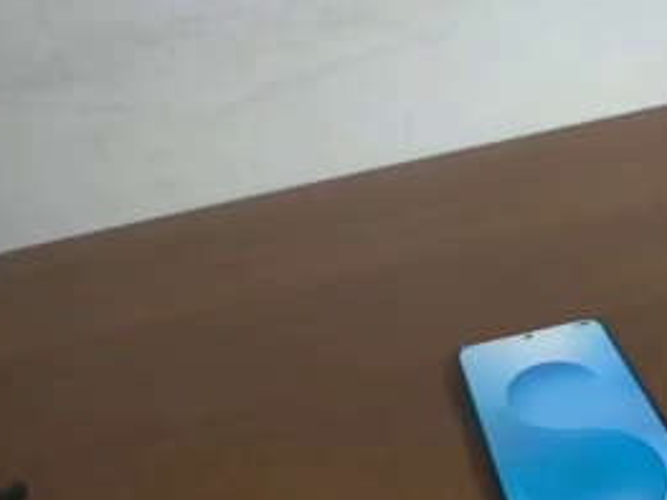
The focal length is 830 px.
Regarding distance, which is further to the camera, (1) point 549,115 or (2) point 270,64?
(1) point 549,115

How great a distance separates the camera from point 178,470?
383 mm

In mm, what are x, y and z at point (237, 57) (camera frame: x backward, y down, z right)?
(-593, -136, -66)

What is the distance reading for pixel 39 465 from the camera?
409 millimetres

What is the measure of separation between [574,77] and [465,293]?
0.25 m

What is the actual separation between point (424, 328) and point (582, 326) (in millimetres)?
85

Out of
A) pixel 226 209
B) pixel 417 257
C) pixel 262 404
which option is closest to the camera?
pixel 262 404

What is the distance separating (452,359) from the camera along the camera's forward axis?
0.41 meters

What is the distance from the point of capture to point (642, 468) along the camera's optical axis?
1.028 feet

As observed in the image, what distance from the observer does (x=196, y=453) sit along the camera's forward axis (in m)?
0.39

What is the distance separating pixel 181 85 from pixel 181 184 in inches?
2.96

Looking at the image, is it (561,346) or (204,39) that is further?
(204,39)

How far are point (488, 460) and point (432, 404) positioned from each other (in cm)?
4.7

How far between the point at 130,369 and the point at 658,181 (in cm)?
35.5

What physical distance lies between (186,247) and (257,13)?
0.17m

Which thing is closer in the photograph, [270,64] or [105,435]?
[105,435]

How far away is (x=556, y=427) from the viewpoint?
0.34 meters

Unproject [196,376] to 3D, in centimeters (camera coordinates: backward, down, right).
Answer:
(-44.6, 6.7, -7.1)

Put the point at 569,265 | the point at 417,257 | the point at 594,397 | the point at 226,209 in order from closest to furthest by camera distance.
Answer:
the point at 594,397 → the point at 569,265 → the point at 417,257 → the point at 226,209

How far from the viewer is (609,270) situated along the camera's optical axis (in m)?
0.46

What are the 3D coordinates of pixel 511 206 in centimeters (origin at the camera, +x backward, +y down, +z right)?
(-54.4, -2.9, 12.0)

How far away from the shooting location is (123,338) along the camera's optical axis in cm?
49.5

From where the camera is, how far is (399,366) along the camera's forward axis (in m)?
0.42
